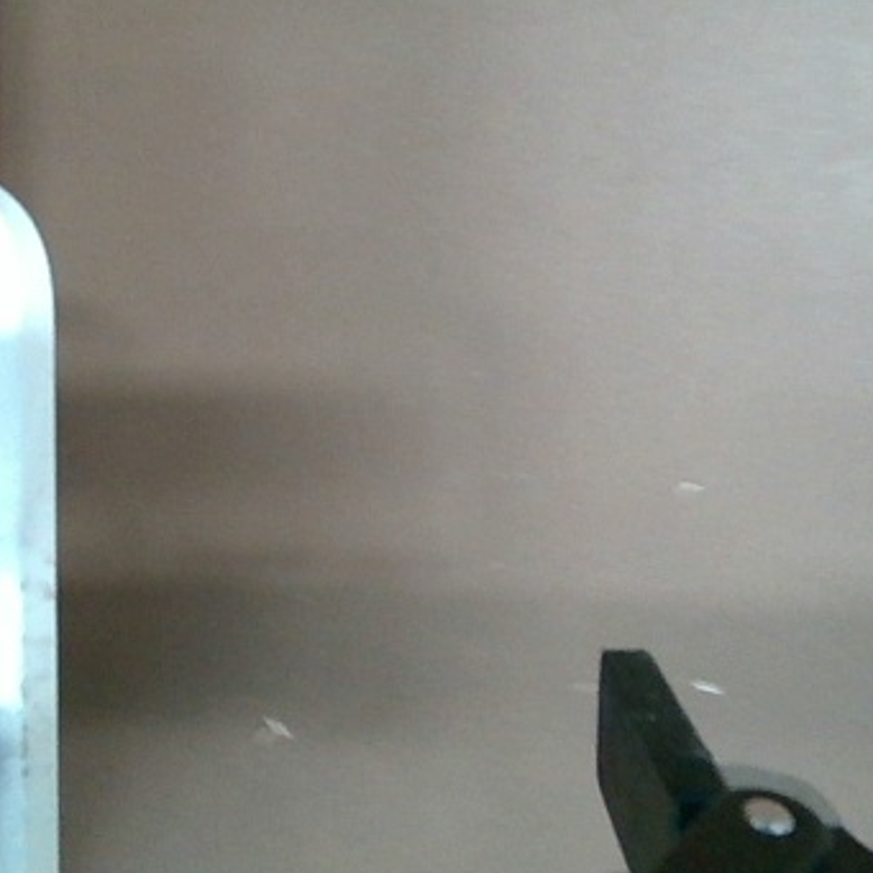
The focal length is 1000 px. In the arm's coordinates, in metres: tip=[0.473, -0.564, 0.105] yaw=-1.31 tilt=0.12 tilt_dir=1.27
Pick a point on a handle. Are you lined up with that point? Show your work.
Handle: pixel (8, 520)
Going straight down, the gripper lands at: (375, 539)
Gap right in the image ≈ -0.031 m
Gap up in the image ≈ 0.038 m
Image right, in the arm's axes = (cos(yaw), sin(yaw)) = (cos(-1.31), sin(-1.31)) = (0.258, -0.966)
Image up, in the arm's axes = (-sin(yaw), cos(yaw)) = (0.966, 0.258)
Move = gap right · image right + gap up · image up = -0.031 · (0.258, -0.966) + 0.038 · (0.966, 0.258) = (0.029, 0.040) m
New position = tip + move = (0.473, -0.564) + (0.029, 0.040) = (0.502, -0.524) m
Length of the move = √(0.029² + 0.040²) = 0.049 m
Lined up (within 0.02 m)? 0.049 ≥ 0.02, so no
